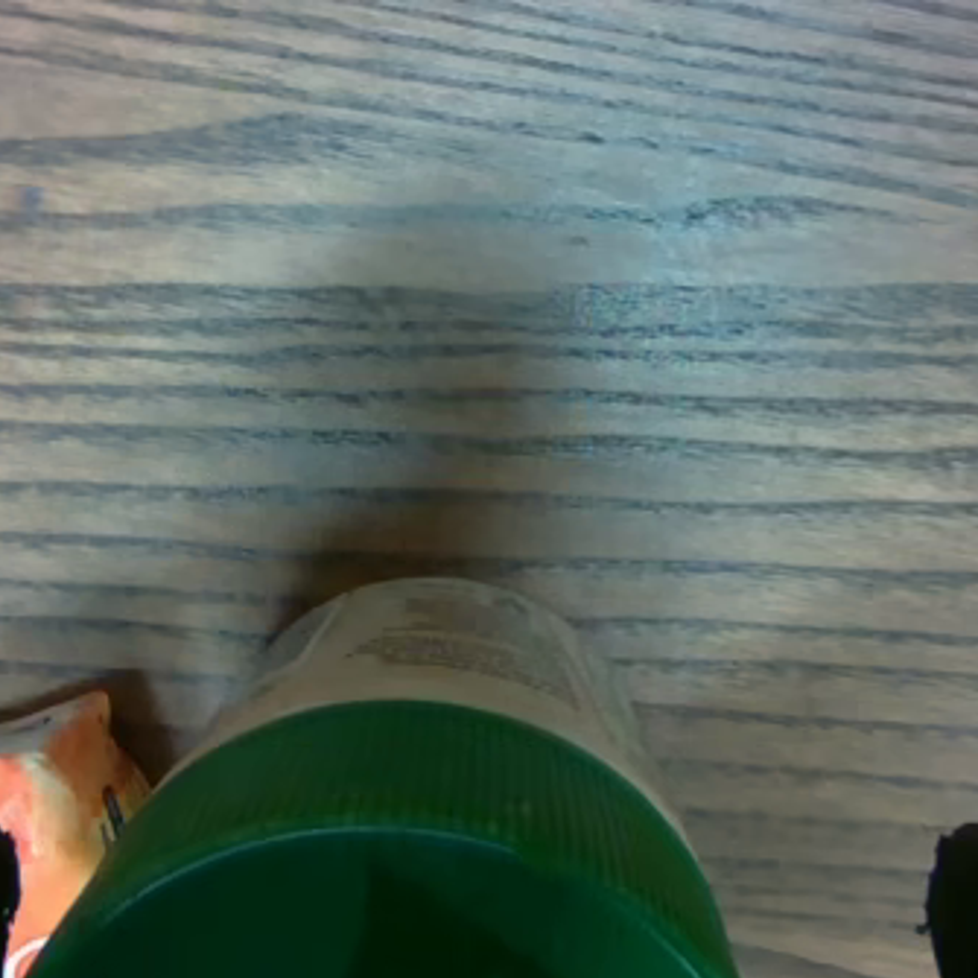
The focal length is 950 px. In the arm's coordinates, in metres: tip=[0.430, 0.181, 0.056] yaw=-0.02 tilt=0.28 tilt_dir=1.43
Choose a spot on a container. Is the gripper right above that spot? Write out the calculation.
Container: pixel (398, 877)
Spot straight below the gripper: (489, 869)
Offset right in the image: about -0.008 m
Offset up in the image: about 0.013 m
Image right, in the arm's axes = (cos(yaw), sin(yaw)) = (cos(-0.02), sin(-0.02)) = (1.000, -0.020)
Image up, in the arm's axes = (-sin(yaw), cos(yaw)) = (0.020, 1.000)
Move = offset right * image right + offset up * image up = -0.008 * (1.000, -0.020) + 0.013 * (0.020, 1.000) = (-0.008, 0.013) m
Target = tip + move = (0.430, 0.181) + (-0.008, 0.013) = (0.422, 0.194) m
Distance to move = sqrt((-0.008)^2 + 0.013^2) = 0.015 m
Lined up (within 0.02 m)? 0.015 < 0.02, so yes
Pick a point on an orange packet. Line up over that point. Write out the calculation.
Orange packet: pixel (36, 772)
Spot straight below the gripper: (489, 869)
Offset right in the image: about -0.061 m
Offset up in the image: about -0.005 m, ignoring height (the point only appears above the landing spot because of the viewpoint)
Image right, in the arm's axes = (cos(yaw), sin(yaw)) = (cos(-0.02), sin(-0.02)) = (1.000, -0.020)
Image up, in the arm's axes = (-sin(yaw), cos(yaw)) = (0.020, 1.000)
Move = offset right * image right + offset up * image up = -0.061 * (1.000, -0.020) + (-0.005) * (0.020, 1.000) = (-0.061, -0.004) m
Target = tip + move = (0.430, 0.181) + (-0.061, -0.004) = (0.369, 0.177) m
Distance to move = sqrt((-0.061)^2 + (-0.004)^2) = 0.061 m
Lined up to begin with (within 0.02 m)? 0.061 >= 0.02, so no
